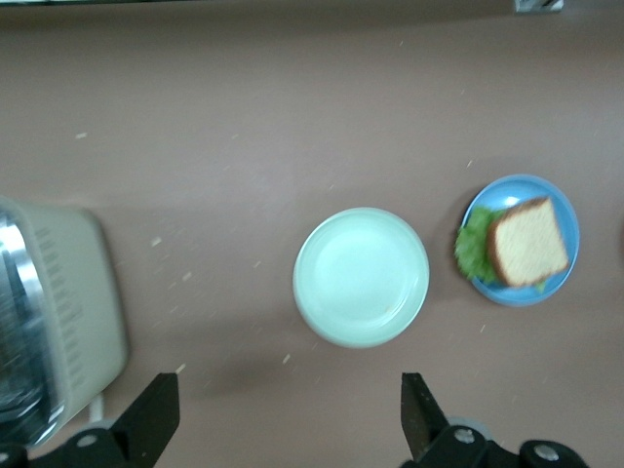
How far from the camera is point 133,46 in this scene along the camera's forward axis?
1.739ft

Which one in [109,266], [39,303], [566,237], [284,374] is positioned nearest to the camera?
[39,303]

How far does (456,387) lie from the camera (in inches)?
23.26

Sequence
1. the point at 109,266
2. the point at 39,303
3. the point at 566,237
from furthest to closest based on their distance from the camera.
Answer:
the point at 566,237 > the point at 109,266 > the point at 39,303

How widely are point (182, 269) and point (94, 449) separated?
461mm

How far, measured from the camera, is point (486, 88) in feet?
1.95

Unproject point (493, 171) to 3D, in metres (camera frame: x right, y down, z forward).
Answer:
(0.284, -0.107, 0.598)

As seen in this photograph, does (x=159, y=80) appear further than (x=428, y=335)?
No

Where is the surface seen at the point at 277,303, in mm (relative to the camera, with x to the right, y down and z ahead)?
(-55, 96, 557)

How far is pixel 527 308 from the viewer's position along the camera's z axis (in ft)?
1.99

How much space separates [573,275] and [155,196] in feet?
2.19

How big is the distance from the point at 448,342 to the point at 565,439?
0.854 feet

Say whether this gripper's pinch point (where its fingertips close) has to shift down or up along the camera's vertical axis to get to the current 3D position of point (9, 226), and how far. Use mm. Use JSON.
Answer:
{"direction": "up", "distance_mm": 73}

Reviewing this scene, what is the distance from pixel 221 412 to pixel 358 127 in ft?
1.54

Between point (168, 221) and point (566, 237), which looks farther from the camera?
point (566, 237)

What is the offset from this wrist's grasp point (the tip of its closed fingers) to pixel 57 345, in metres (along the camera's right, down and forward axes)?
(-0.239, 0.042, 0.198)

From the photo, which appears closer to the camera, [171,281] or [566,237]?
[171,281]

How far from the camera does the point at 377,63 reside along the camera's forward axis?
1.882 feet

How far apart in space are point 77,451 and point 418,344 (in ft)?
1.79

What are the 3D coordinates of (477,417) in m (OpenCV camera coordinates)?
(0.257, 0.285, 0.595)

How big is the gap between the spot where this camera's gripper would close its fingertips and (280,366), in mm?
416

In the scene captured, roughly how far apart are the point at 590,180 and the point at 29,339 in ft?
2.60

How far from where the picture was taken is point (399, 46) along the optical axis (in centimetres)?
57.7

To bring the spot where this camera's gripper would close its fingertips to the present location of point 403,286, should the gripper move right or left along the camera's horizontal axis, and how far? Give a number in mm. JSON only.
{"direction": "right", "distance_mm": 143}

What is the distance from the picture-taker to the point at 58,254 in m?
0.40

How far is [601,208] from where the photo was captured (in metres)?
0.62

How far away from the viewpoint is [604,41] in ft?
2.02
